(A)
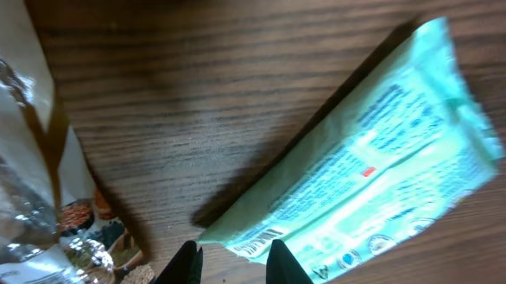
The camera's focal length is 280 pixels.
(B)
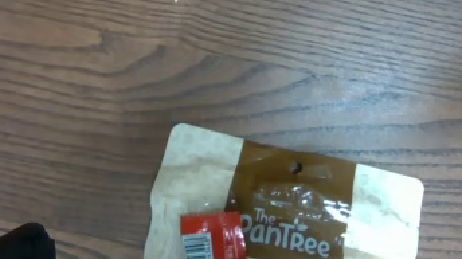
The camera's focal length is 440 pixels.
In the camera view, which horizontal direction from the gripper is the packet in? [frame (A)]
right

